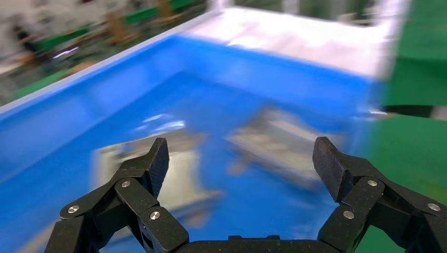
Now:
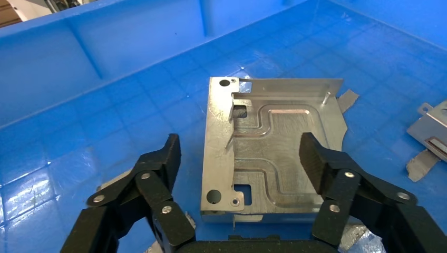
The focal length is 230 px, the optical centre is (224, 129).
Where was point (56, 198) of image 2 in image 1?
out of view
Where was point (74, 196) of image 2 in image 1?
out of view
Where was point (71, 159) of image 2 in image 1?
out of view
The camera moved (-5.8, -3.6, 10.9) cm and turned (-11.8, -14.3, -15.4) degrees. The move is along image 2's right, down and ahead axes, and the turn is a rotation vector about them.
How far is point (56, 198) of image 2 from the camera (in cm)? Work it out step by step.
In image 1: out of view, so can't triangulate
Depth by eye: about 22.1 cm
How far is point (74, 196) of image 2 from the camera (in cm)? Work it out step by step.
In image 1: out of view, so can't triangulate
Depth by eye: about 22.1 cm
